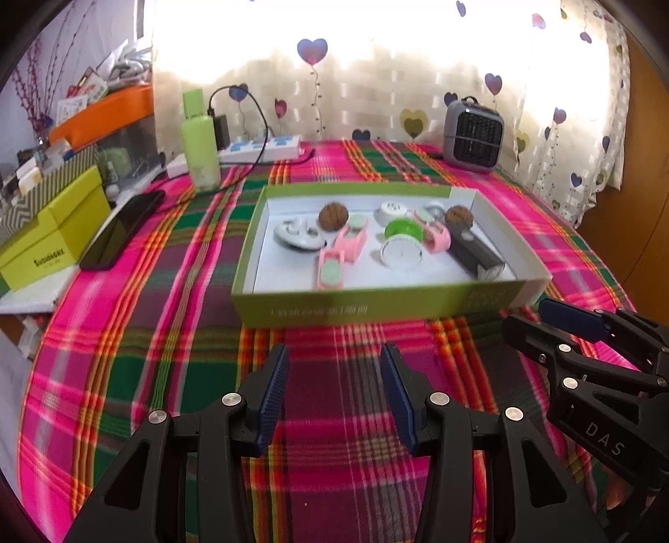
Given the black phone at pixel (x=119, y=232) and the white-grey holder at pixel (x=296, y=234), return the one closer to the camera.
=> The white-grey holder.
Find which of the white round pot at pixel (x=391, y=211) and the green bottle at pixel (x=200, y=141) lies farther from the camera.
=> The green bottle.
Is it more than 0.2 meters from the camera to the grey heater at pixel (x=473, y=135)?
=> Yes.
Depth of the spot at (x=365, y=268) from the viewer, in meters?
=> Around 0.207 meters.
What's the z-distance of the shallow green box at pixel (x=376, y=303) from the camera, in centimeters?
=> Around 15.2 centimeters.
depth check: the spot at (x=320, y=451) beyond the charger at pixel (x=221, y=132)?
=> No.
